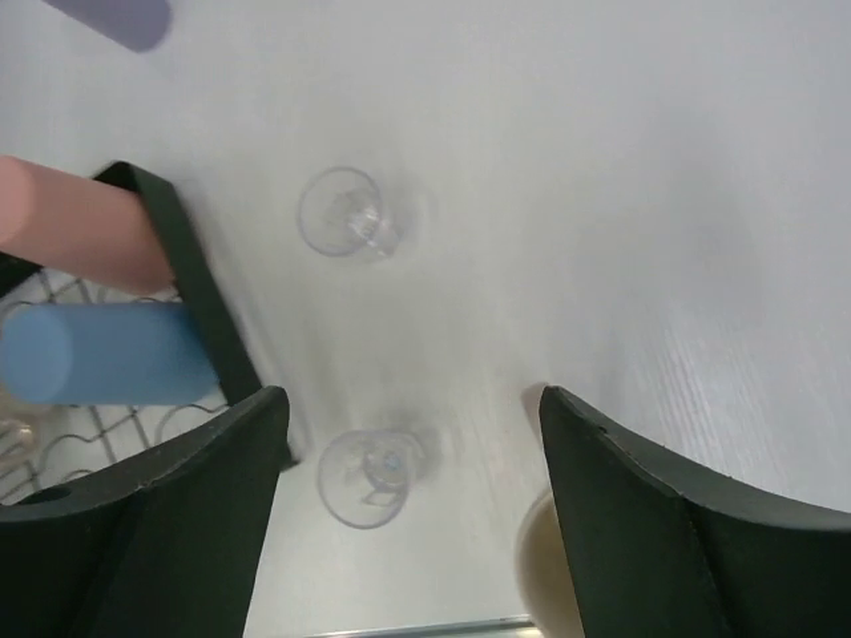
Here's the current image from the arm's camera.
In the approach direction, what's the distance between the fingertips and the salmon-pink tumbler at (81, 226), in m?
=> Roughly 0.199 meters.
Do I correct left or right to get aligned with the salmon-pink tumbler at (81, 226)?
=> Left, no doubt.
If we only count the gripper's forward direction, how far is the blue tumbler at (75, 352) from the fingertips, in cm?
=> The blue tumbler at (75, 352): 10.4 centimeters.
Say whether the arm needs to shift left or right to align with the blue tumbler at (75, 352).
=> Looks like left.
